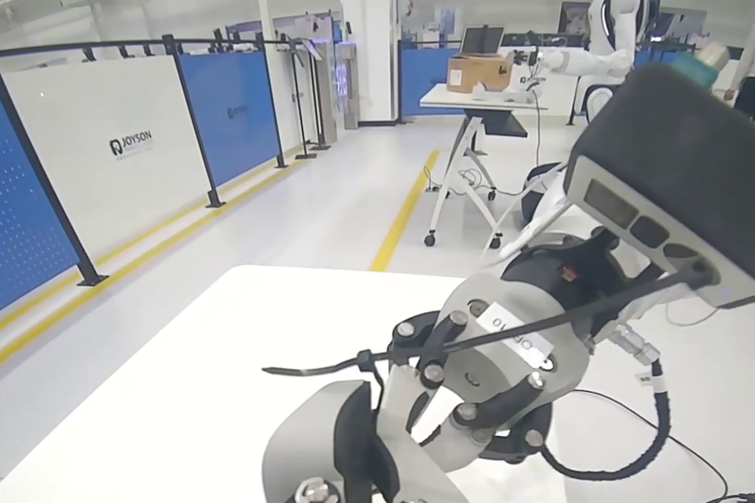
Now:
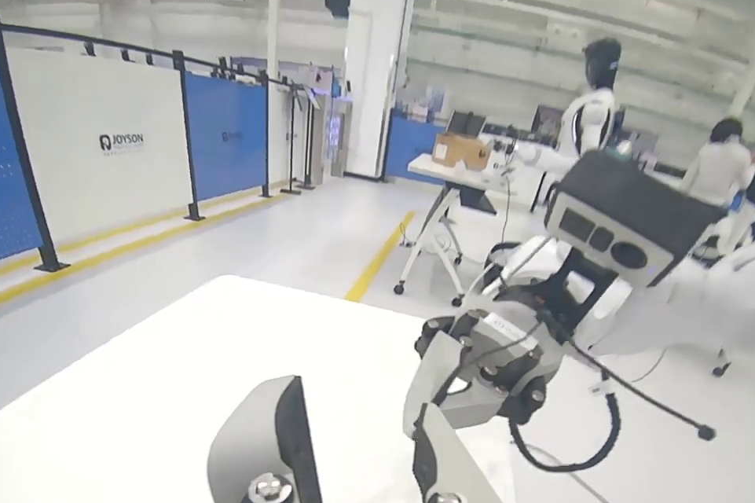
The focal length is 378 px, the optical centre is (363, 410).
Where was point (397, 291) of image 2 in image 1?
[428, 242]
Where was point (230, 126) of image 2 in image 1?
[234, 100]
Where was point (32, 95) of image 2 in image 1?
[39, 115]
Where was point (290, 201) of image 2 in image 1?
[307, 166]
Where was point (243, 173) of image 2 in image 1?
[256, 147]
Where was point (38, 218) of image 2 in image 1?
[70, 236]
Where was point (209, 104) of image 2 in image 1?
[210, 83]
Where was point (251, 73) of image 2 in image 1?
[248, 39]
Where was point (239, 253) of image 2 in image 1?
[263, 232]
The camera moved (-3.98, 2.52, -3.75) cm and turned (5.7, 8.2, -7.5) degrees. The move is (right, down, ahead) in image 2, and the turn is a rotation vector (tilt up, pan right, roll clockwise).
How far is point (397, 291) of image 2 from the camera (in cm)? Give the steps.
In image 1: (428, 242)
Lens distortion: small
With the camera's turn undone = (428, 242) rotated by (-5.7, -8.2, 7.5) degrees = (390, 293)
Parallax in x = 390 − 397 = -7 px, too small to triangulate
Estimated depth ≈ 252.0 cm
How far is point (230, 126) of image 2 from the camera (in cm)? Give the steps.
In image 1: (234, 100)
Lens distortion: too large to triangulate
Estimated depth ≈ 329.6 cm
